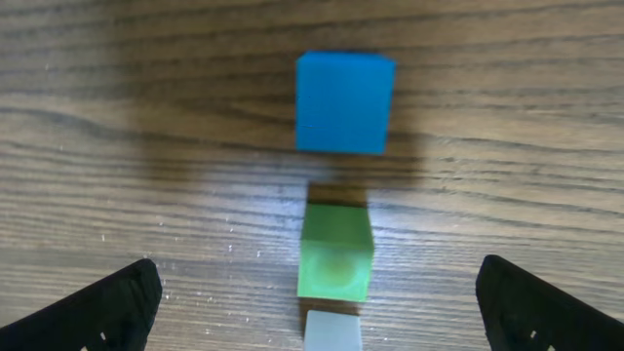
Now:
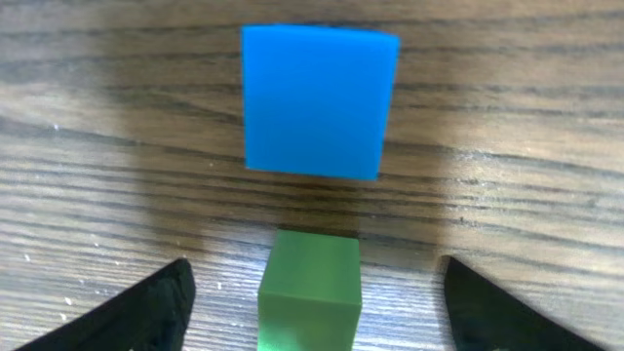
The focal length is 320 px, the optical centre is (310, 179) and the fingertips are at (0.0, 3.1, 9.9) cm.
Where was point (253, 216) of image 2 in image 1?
[287, 194]
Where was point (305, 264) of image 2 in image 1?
[331, 224]
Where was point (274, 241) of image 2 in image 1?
[304, 213]
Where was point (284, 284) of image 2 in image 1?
[319, 236]
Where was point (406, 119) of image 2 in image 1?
[398, 115]
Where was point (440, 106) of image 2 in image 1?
[422, 105]
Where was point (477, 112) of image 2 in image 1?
[449, 109]
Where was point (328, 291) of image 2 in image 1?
[350, 239]
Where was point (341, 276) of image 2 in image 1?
[358, 232]
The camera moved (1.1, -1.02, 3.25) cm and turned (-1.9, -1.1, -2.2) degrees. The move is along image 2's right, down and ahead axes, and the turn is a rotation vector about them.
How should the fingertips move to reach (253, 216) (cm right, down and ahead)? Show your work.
Match in image 1: (287, 194)
Lens distortion: small
Corrected for the turn = (287, 194) rotated by (1.9, 1.1, 2.2) degrees = (293, 183)
Shift in x = 293 - 253 = 40 px
Pixels from centre = 293 - 310 = -17 px
Depth = (focal length * move right - pixels from centre * move ahead) / shift = (320 * 1.1 - (-17) * 3.25) / 40 = (352 - (-55.25)) / 40 = 407.25 / 40 = 10.2 cm
Right of the camera = (x - centre x) * depth / focal length = (253 - 310) * 10.2 / 320 = -1.8 cm
Down from the camera = (y - centre y) * depth / focal length = (216 - 179) * 10.2 / 320 = 1.2 cm
From the fingertips = (right, down, depth) - fingertips = (-1.8, 1.2, 10.2) - (0.0, 3.1, 9.9) = (-1.8, -1.9, 0.3) cm
Between the fingers? maybe
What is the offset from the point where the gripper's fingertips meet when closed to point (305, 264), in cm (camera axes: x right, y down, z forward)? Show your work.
Match in image 1: (331, 224)
Lens distortion: small
Corrected for the turn = (331, 224) rotated by (1.9, 1.1, 2.2) degrees = (336, 214)
Shift in y = 214 - 264 = -50 px
Pixels from centre = 214 - 179 = 35 px
Depth = (focal length * move down - pixels from centre * move ahead) / shift = (320 * (-1.02) - 35 * 3.25) / (-50) = (-326.4 - 113.75) / (-50) = -440.15 / (-50) = 8.8 cm
Right of the camera = (x - centre x) * depth / focal length = (305 - 310) * 8.8 / 320 = -0.1 cm
Down from the camera = (y - centre y) * depth / focal length = (264 - 179) * 8.8 / 320 = 2.3 cm
From the fingertips = (right, down, depth) - fingertips = (-0.1, 2.3, 8.8) - (0.0, 3.1, 9.9) = (-0.1, -0.8, -1.1) cm
Between the fingers? maybe
